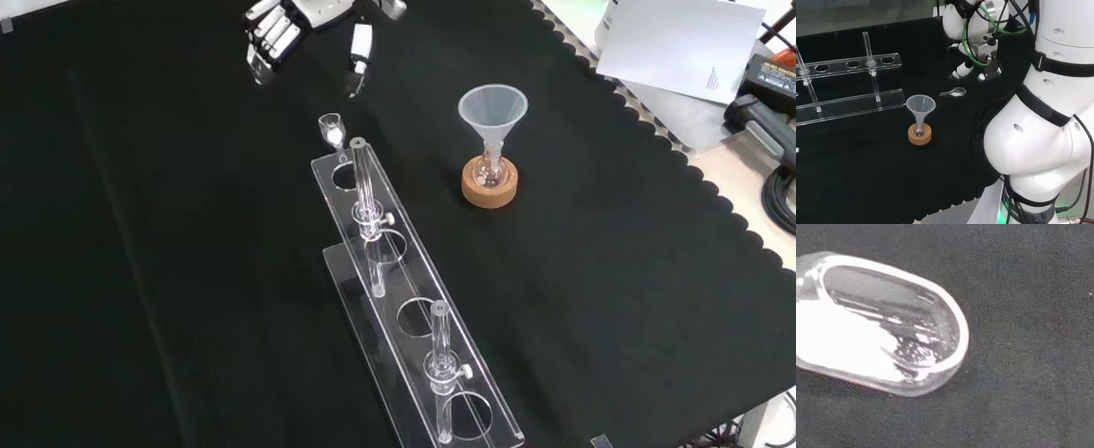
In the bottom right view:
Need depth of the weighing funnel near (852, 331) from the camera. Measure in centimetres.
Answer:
Roughly 19.3 centimetres.
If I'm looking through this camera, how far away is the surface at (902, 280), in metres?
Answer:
Roughly 0.195 metres.
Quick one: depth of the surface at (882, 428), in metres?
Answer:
Roughly 0.193 metres.
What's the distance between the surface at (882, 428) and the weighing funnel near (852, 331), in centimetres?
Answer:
Roughly 2.9 centimetres.
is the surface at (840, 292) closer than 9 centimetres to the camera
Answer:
Nope.
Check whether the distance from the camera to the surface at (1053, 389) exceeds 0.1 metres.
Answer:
Yep.
